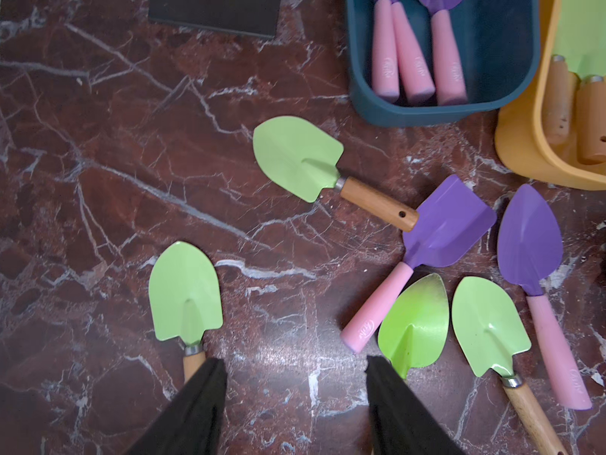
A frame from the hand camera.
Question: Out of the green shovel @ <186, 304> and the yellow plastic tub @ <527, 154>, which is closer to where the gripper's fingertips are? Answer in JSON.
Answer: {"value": "green shovel"}

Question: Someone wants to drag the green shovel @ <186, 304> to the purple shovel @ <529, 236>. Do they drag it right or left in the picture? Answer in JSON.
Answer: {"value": "right"}

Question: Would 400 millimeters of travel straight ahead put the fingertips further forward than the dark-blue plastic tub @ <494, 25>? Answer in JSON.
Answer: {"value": true}

